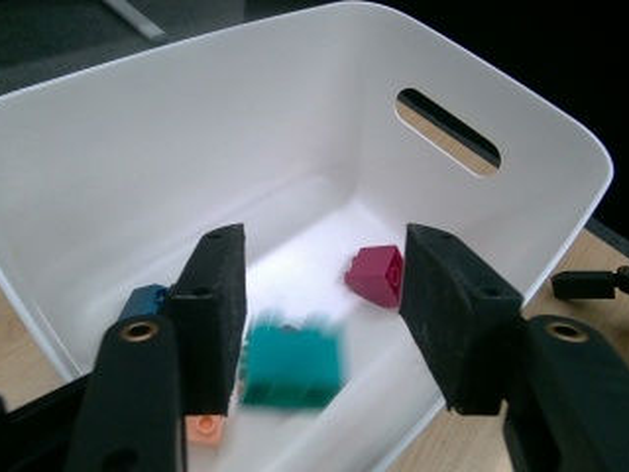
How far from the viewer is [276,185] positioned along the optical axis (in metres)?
0.341

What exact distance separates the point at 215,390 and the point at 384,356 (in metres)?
0.224

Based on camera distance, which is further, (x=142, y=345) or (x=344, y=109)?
(x=344, y=109)

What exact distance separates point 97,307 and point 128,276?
27 millimetres

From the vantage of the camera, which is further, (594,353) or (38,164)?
(38,164)

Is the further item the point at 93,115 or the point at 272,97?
the point at 272,97

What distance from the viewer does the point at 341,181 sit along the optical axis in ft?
1.177

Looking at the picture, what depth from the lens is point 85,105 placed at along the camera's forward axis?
0.175 m

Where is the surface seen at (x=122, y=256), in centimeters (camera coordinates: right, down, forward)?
(-12.0, 1.3, 25.9)

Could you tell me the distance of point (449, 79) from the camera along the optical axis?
26.7cm

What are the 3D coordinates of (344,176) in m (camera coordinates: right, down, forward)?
(0.025, -0.050, 0.357)

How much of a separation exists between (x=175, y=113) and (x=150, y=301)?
0.105 m

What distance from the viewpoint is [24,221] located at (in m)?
0.183

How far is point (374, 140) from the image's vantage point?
327mm

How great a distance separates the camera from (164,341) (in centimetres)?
6.5

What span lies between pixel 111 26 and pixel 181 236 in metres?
1.603

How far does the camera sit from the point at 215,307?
0.073 m
